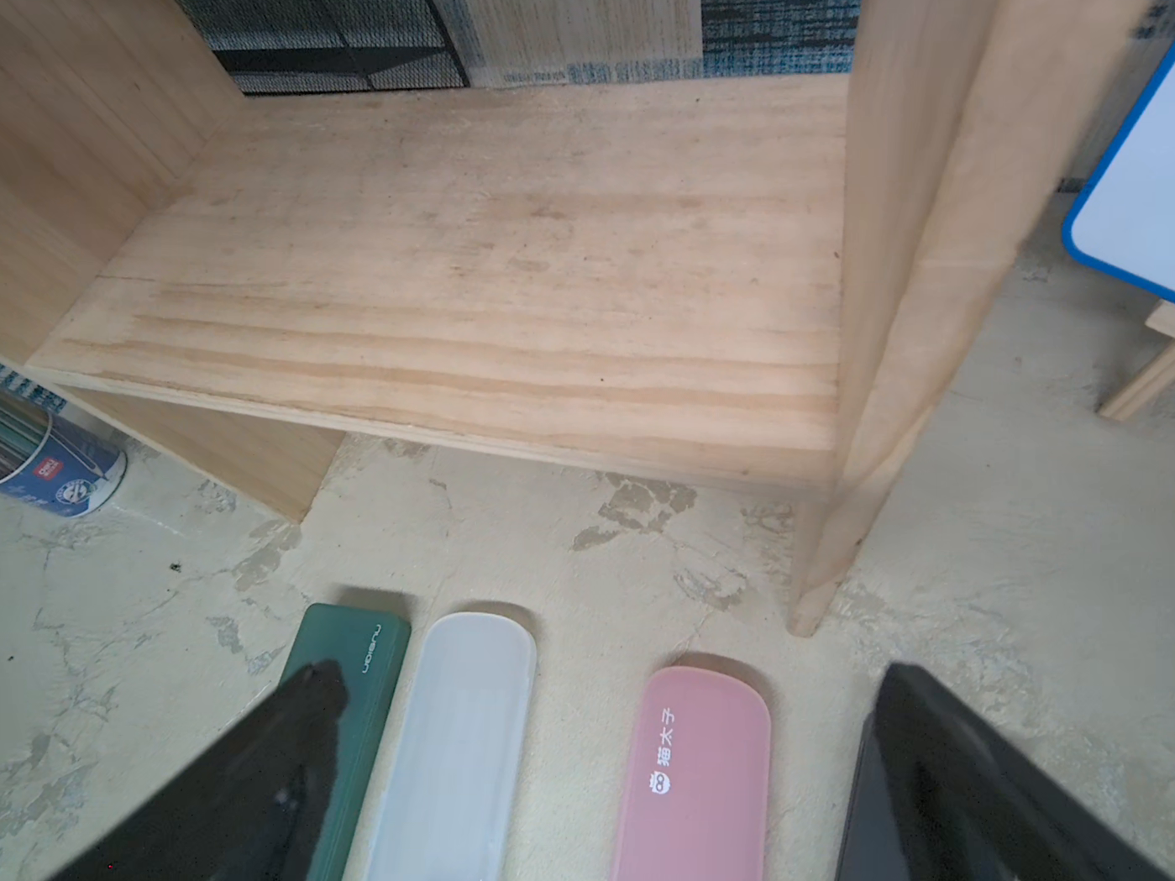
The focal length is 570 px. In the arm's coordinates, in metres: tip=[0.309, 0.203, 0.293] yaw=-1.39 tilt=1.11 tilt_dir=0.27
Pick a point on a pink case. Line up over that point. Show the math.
Pink case: at (699, 749)
Spot straight below the gripper: (700, 794)
Offset right in the image ~ 0.002 m
Offset up in the image ~ 0.020 m
Image right, in the arm's axes = (cos(yaw), sin(yaw)) = (cos(-1.39), sin(-1.39)) = (0.180, -0.984)
Image up, in the arm's axes = (-sin(yaw), cos(yaw)) = (0.984, 0.180)
Move = offset right * image right + offset up * image up = 0.002 * (0.180, -0.984) + 0.020 * (0.984, 0.180) = (0.020, 0.002) m
Goal = tip + move = (0.309, 0.203) + (0.020, 0.002) = (0.329, 0.205) m
Length of the move = sqrt(0.020**2 + 0.002**2) = 0.02010 m
Lined up before moving (within 0.02 m)? 0.02010 >= 0.02, so no
